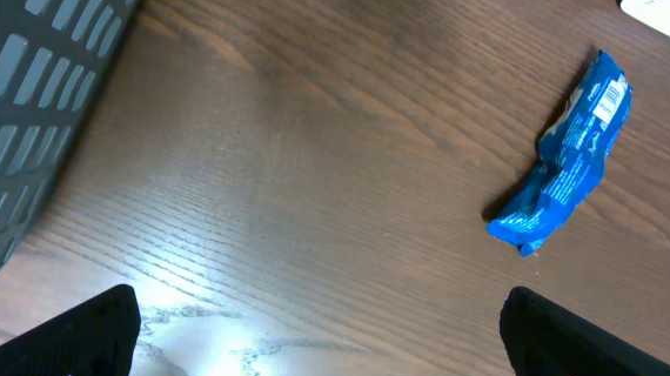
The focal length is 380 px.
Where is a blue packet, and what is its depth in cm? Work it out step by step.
Pixel: (577, 141)
Edge pixels: (512, 245), (625, 79)
Span in the image = sqrt((625 - 512)^2 + (245 - 79)^2) = 201 px
Actual span: about 16.5 cm
Depth = focal length * actual span / span in the image = 380 * 16.5 / 201 = 31.2 cm
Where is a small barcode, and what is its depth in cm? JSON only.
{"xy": [609, 105], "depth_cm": 30.6}
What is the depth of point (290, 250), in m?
0.30
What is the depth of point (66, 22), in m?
0.19
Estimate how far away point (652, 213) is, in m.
0.37
